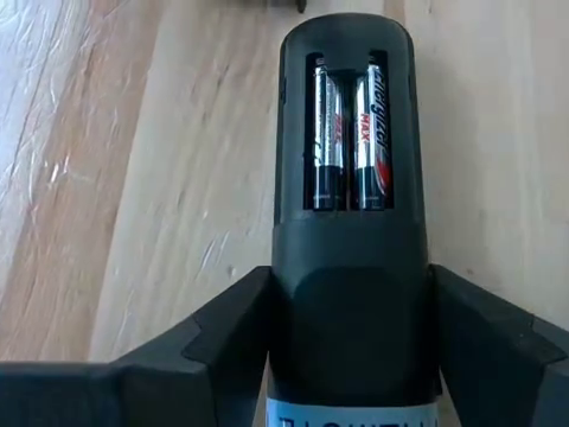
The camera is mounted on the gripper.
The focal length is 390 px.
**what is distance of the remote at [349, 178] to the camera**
9.8 cm

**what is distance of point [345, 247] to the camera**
8.9 cm

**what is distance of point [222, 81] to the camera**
13.7 cm

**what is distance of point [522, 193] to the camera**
11.8 cm

